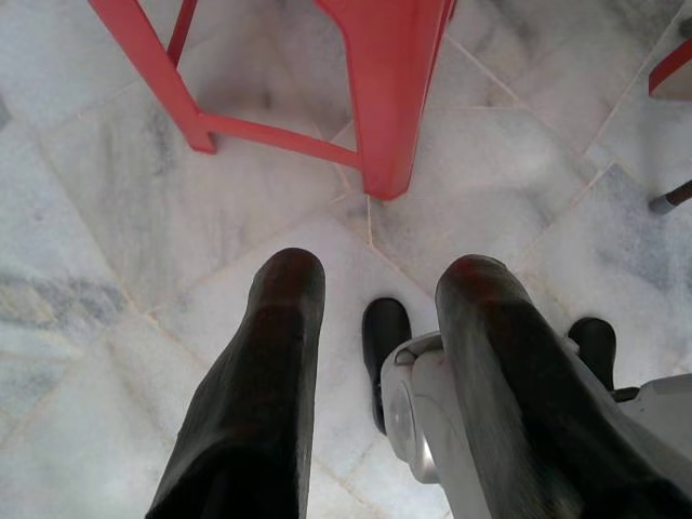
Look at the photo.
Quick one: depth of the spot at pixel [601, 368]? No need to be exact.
About 0.61 m
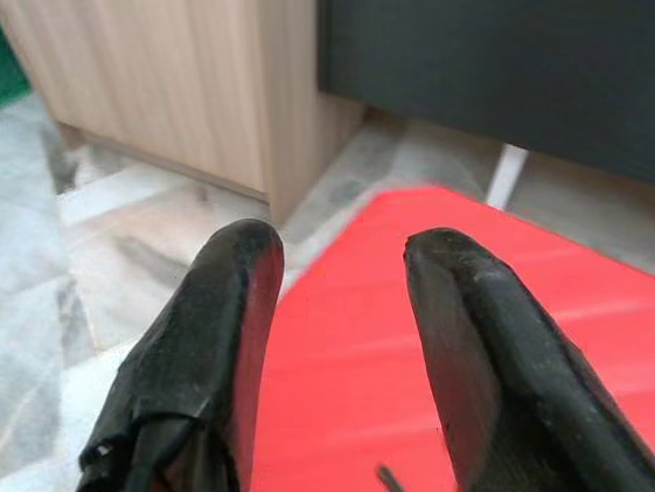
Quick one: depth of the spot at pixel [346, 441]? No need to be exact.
About 0.23 m
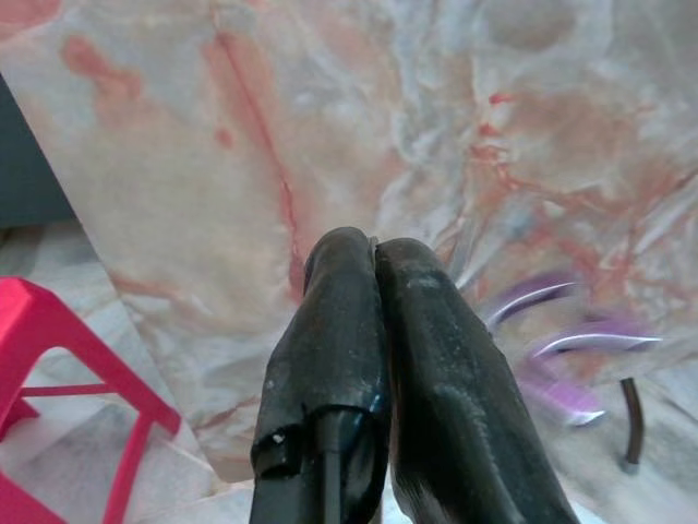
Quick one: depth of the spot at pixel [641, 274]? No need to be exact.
About 0.49 m
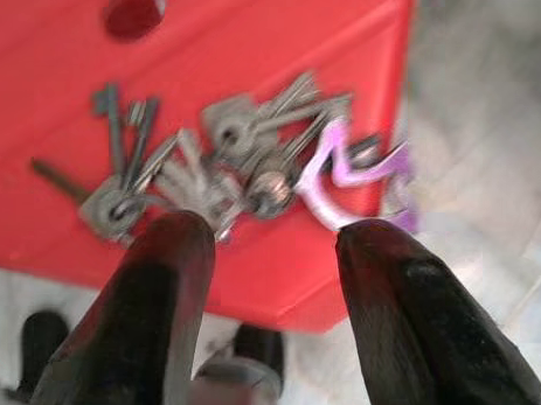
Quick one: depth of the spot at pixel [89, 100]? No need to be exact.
About 0.22 m
